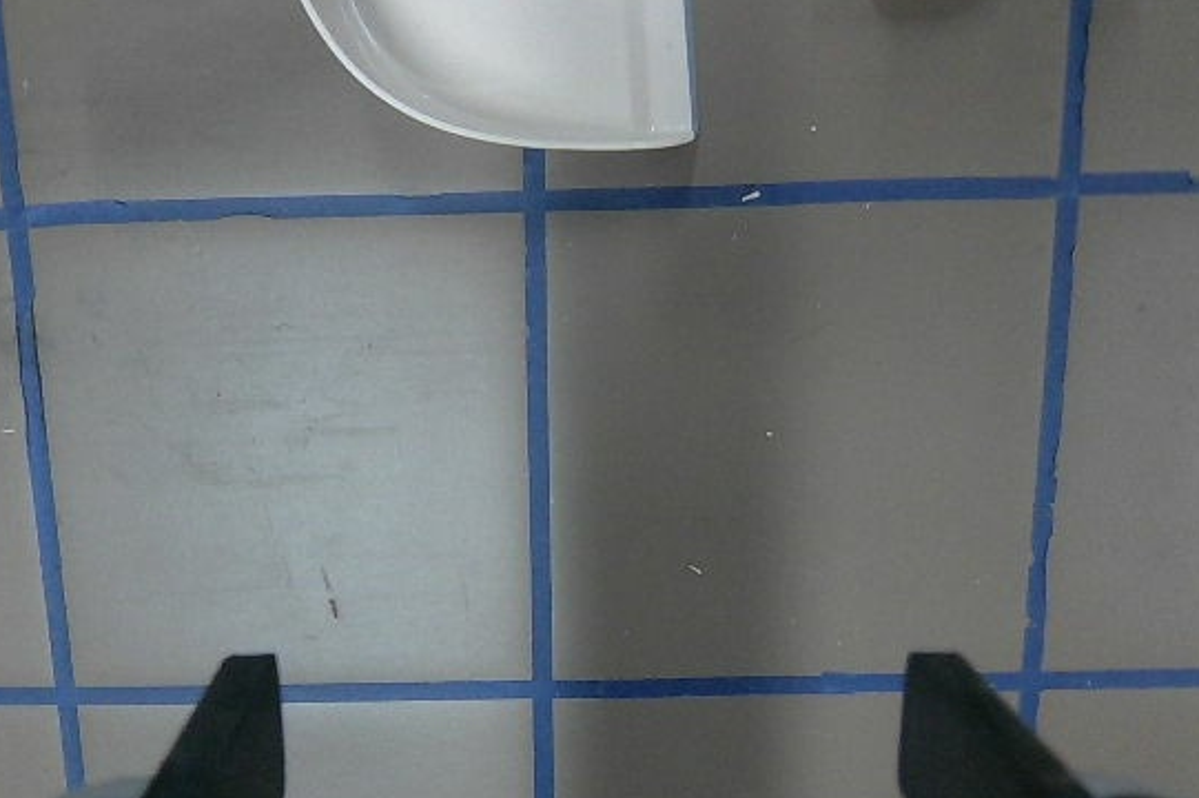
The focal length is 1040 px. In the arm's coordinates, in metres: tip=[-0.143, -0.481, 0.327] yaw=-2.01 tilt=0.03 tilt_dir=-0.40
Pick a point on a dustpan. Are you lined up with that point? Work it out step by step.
Dustpan: at (501, 14)
Spot straight below the gripper: (560, 372)
Offset right in the image ≈ -0.024 m
Offset up in the image ≈ 0.158 m
Image right, in the arm's axes = (cos(yaw), sin(yaw)) = (cos(-2.01), sin(-2.01)) = (-0.425, -0.905)
Image up, in the arm's axes = (-sin(yaw), cos(yaw)) = (0.905, -0.425)
Move = offset right × image right + offset up × image up = -0.024 × (-0.425, -0.905) + 0.158 × (0.905, -0.425) = (0.153, -0.045) m
New position = tip + move = (-0.143, -0.481) + (0.153, -0.045) = (0.010, -0.526) m
Distance to move = √(0.153² + (-0.045)²) = 0.159 m
Lined up (within 0.02 m)? 0.159 ≥ 0.02, so no
